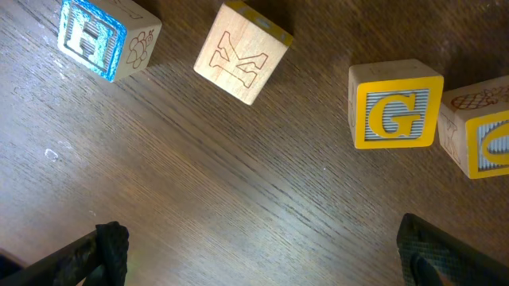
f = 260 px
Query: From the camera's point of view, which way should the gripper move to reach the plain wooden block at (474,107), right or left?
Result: right
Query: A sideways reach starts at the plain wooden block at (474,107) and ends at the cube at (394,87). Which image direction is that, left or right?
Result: left
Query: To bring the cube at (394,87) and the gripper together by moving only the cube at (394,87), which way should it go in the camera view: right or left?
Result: left
